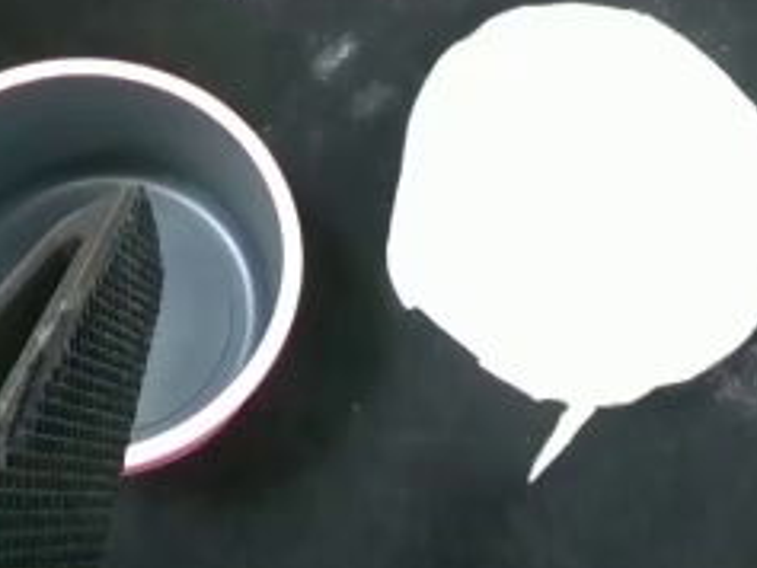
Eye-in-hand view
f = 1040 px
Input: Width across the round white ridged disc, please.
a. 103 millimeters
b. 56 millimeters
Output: a. 103 millimeters
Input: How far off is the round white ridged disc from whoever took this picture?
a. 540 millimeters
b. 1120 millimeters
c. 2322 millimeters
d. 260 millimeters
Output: d. 260 millimeters
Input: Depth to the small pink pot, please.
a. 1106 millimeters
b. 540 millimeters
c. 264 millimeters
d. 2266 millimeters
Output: c. 264 millimeters
